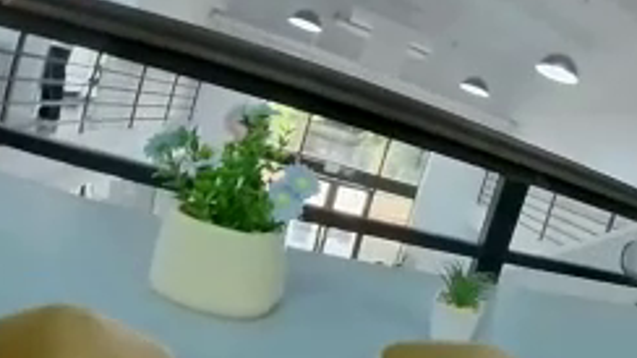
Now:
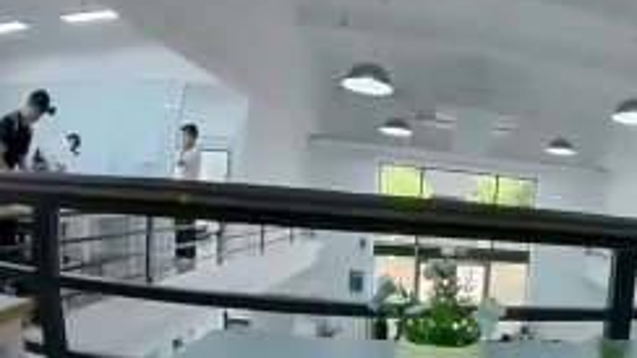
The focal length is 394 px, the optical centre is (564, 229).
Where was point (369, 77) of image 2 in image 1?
out of view
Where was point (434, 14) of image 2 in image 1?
out of view
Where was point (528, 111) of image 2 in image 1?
[452, 39]
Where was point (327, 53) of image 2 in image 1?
out of view
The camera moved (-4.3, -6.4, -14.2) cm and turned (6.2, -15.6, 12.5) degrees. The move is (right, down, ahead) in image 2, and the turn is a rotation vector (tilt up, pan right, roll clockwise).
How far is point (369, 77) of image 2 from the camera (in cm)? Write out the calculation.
Same point in image 1: out of view, so can't triangulate
Estimated depth ≈ 358.5 cm
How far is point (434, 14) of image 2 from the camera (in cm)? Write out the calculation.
Same point in image 1: out of view, so can't triangulate
Estimated depth ≈ 454.2 cm
